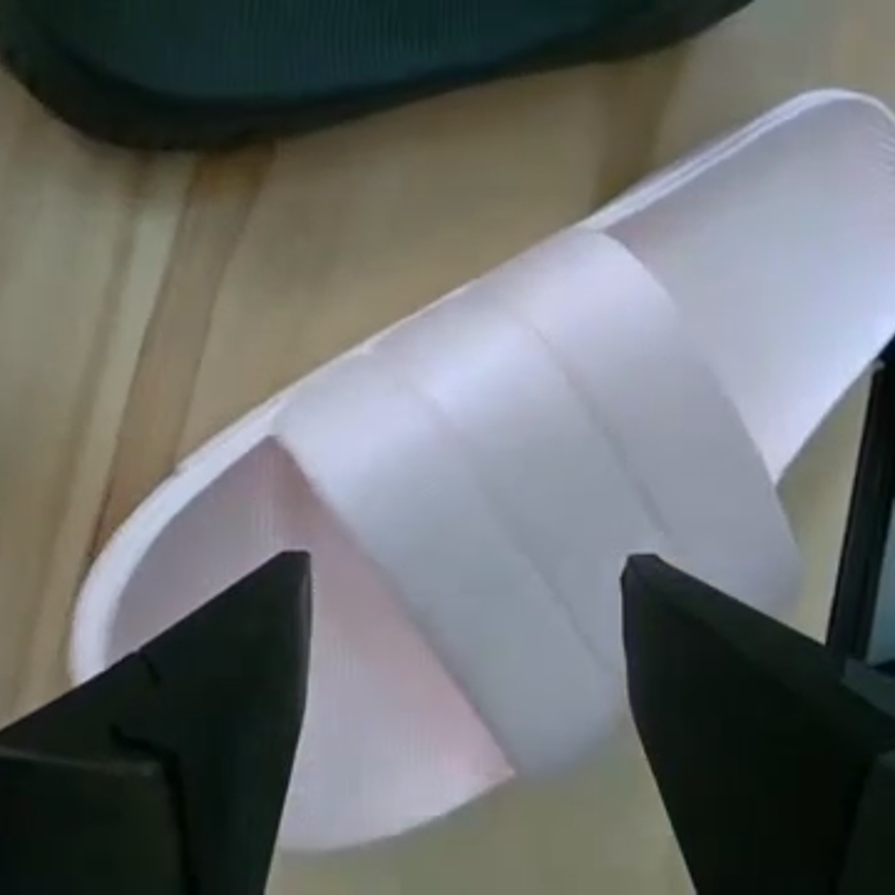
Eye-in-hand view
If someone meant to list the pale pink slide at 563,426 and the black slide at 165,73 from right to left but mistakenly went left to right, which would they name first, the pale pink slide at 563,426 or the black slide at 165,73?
the black slide
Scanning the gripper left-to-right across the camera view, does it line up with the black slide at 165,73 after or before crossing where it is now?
before
